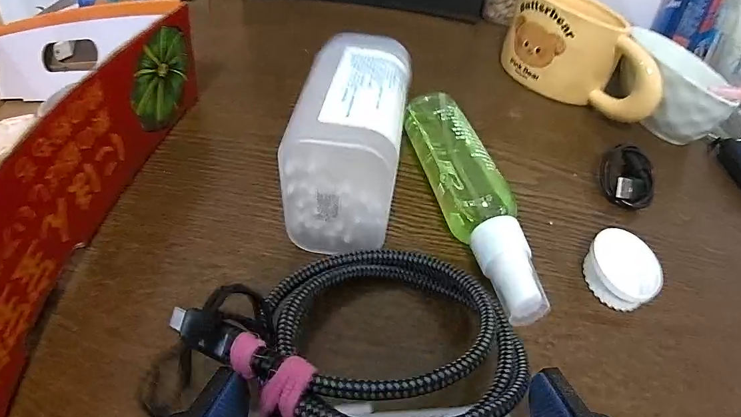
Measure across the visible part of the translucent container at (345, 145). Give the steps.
Actual size ≈ 3.8 cm
Opposite edges: (282, 135), (400, 151)
Size in the image = √((400 - 282)² + (151 - 135)²) = 119 px
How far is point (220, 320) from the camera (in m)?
0.12
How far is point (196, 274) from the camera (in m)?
0.16
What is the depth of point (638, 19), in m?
0.40
